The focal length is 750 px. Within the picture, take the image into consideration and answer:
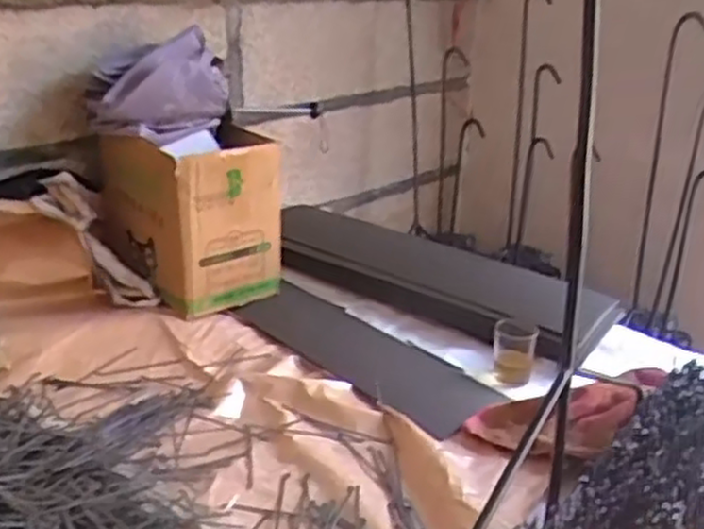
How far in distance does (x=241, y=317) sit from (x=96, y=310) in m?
0.213

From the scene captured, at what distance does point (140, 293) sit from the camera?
3.807 ft

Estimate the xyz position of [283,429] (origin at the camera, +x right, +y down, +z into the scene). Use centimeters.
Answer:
(-8.0, 19.1, 86.8)

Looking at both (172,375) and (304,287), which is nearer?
(172,375)

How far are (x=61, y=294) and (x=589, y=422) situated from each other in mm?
750

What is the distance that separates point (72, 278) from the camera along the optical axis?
3.748ft

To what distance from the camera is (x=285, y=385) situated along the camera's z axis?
912mm

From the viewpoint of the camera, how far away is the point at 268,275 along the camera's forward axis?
1.188m

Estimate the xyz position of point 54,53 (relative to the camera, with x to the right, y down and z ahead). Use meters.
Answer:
(-0.455, -0.323, 1.142)

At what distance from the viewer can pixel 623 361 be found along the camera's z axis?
111.6 centimetres

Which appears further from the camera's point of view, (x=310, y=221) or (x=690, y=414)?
(x=310, y=221)

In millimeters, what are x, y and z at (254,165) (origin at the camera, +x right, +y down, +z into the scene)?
(-141, -143, 1079)

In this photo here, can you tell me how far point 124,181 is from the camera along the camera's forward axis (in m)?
1.174

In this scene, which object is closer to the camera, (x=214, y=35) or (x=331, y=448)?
(x=331, y=448)

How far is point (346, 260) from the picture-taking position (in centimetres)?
125.5

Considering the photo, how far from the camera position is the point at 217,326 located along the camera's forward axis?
1091 mm

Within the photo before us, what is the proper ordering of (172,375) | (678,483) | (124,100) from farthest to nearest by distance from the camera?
1. (124,100)
2. (172,375)
3. (678,483)

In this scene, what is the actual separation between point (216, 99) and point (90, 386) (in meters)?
0.459

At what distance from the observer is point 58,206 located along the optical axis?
1.150m

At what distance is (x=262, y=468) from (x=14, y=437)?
258mm

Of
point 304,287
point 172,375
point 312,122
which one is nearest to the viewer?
point 172,375

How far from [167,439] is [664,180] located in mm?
1053

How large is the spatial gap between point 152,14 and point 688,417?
104.0 centimetres
